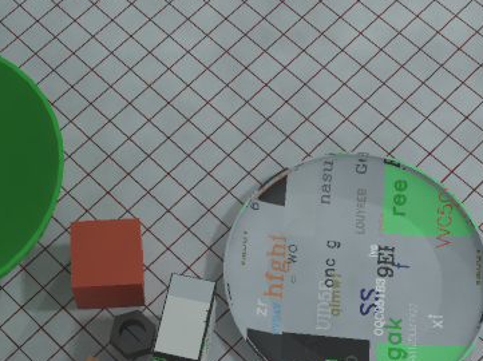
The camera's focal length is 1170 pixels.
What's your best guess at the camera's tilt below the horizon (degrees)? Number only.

65

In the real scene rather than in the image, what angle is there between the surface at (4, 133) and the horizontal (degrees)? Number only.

47

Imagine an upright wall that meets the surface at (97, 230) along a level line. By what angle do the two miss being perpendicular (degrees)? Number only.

0

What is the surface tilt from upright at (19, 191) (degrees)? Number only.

52

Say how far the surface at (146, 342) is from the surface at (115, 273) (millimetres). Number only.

49

